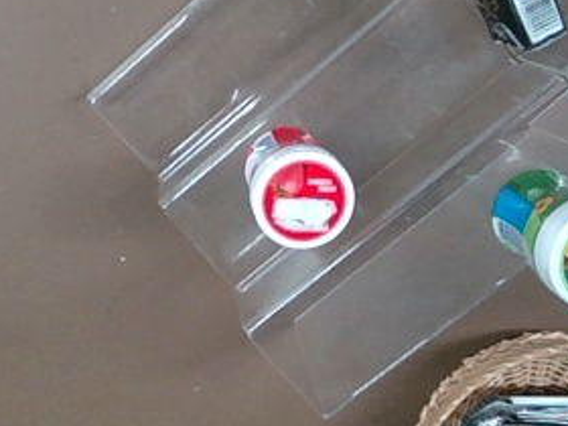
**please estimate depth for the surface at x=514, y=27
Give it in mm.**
around 444 mm

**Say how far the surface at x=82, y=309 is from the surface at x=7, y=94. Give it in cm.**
around 17.1 cm

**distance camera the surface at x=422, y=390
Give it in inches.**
around 26.2 in

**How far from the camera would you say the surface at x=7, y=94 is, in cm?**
around 55.5 cm

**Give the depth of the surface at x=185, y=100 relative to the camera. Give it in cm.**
around 56.9 cm

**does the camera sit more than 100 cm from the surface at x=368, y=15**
no

